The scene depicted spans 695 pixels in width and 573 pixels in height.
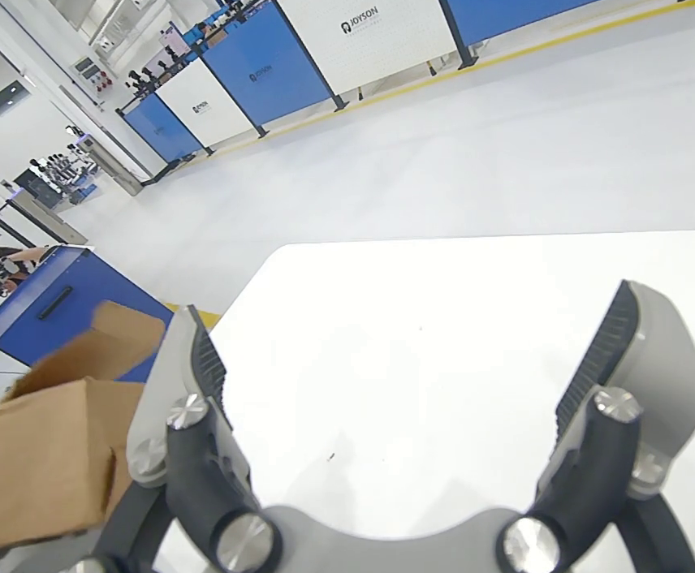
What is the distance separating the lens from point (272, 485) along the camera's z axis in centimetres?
52.2

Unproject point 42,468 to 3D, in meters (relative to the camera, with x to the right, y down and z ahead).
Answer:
(-0.167, 0.100, 0.220)

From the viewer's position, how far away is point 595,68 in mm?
2059

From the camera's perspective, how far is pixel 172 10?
522.9 cm

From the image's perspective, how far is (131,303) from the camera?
5.032 ft

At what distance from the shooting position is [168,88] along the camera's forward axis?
5077mm

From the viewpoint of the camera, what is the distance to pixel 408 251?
0.696 m

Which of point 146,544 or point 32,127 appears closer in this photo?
point 146,544

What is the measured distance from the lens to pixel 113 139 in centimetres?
571.3

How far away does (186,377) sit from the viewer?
0.312 ft

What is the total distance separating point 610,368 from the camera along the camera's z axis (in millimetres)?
76

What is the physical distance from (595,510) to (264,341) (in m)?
0.716

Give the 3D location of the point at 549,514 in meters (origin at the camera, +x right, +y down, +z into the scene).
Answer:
(0.034, 0.038, 0.061)

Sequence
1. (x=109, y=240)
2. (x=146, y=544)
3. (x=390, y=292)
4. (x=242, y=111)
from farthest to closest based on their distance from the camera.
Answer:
(x=109, y=240) → (x=242, y=111) → (x=390, y=292) → (x=146, y=544)

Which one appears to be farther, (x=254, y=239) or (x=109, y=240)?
(x=109, y=240)

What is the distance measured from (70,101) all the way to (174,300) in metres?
4.112

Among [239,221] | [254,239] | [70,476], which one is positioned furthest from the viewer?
[239,221]

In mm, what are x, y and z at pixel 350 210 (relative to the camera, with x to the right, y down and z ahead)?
(62, -491, 2473)

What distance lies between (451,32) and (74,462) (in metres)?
3.557

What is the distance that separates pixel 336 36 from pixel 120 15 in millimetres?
4256

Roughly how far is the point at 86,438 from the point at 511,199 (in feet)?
5.951

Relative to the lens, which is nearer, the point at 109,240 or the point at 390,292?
the point at 390,292

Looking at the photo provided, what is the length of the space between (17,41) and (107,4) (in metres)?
1.690
